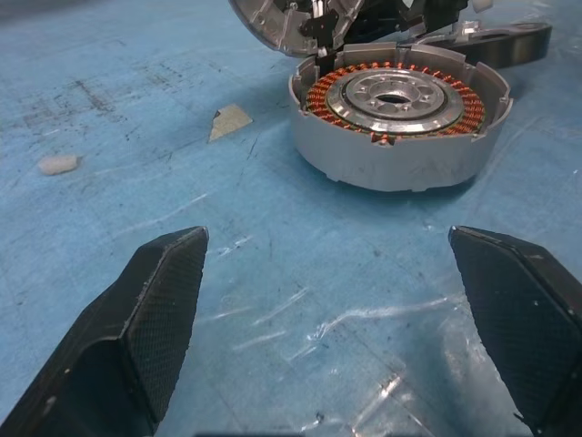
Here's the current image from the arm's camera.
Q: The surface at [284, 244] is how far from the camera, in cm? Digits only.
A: 13.7
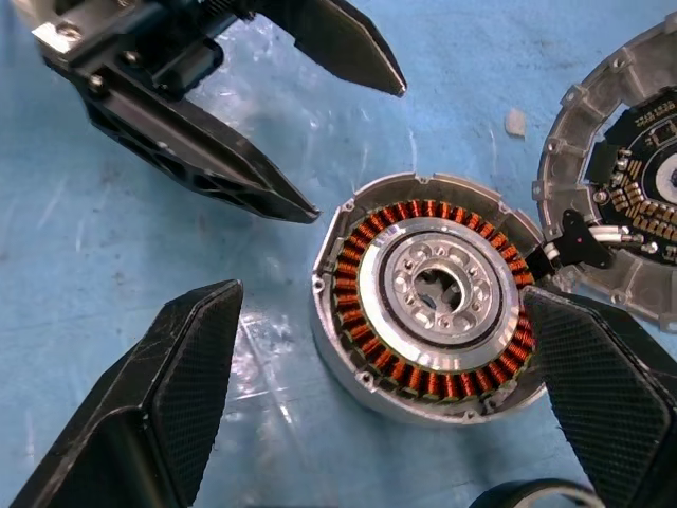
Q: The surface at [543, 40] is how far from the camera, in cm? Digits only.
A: 27.4
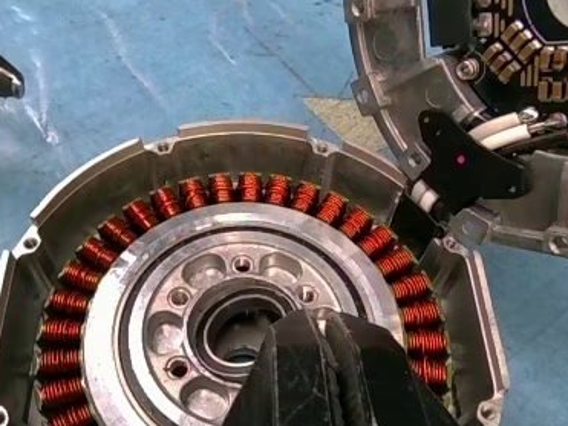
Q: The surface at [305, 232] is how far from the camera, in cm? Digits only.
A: 12.2
